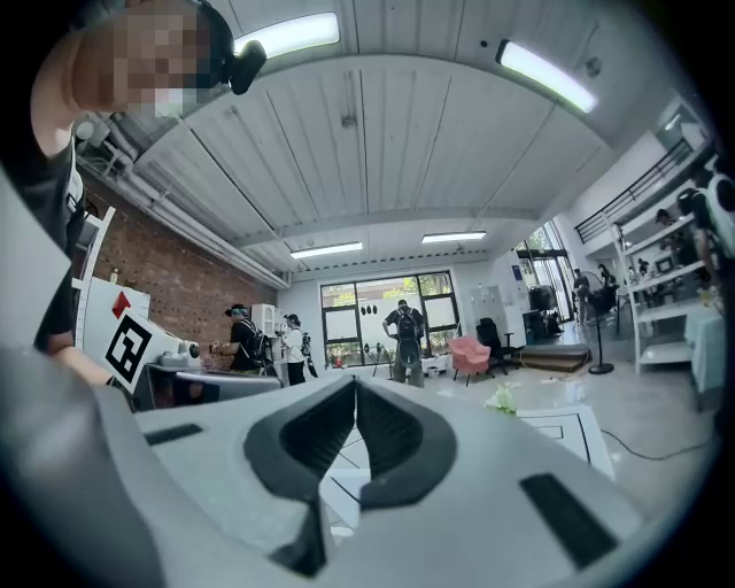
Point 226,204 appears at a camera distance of 182.3 centimetres.
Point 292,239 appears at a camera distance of 289.8 centimetres.
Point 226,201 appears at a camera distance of 176.8 centimetres.
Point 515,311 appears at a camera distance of 334.1 centimetres.
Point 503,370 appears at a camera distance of 247.1 centimetres.
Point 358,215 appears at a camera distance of 248.6 centimetres.
